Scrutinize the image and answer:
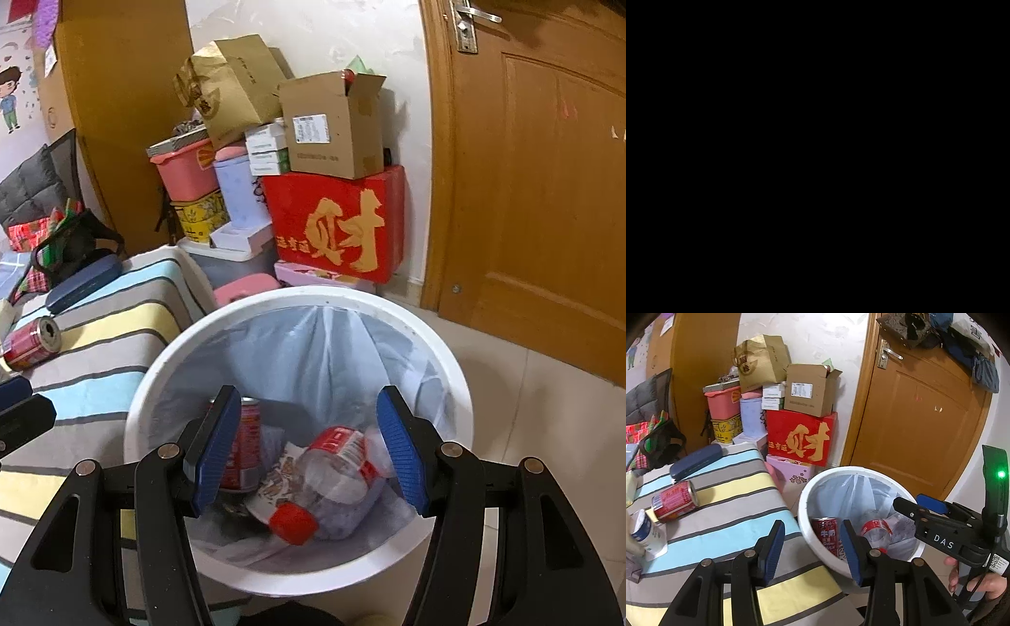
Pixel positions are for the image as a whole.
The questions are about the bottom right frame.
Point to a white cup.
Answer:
(647, 533)

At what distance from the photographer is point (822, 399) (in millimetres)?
674

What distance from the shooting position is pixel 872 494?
34.2cm

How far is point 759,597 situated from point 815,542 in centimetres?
10.3

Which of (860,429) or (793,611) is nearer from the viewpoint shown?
(793,611)

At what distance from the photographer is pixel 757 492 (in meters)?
0.247

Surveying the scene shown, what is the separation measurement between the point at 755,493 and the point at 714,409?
2.845 ft

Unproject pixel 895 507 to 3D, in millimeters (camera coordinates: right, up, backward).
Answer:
(99, -45, -171)

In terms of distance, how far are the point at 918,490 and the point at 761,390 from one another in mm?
1229

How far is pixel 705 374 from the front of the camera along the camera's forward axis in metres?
0.642

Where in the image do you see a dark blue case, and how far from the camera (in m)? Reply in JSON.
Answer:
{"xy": [696, 461], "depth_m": 0.262}

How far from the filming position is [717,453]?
302mm

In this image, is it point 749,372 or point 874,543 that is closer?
point 874,543

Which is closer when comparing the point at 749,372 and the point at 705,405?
the point at 749,372

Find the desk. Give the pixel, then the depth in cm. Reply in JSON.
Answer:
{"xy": [721, 508], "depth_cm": 20.4}

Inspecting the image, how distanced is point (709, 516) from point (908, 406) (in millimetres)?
940

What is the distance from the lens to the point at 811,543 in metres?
0.180

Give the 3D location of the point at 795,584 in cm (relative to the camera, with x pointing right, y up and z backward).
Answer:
(-2.5, -12.9, -13.7)

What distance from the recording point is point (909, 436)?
0.774m

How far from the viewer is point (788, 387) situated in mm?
721
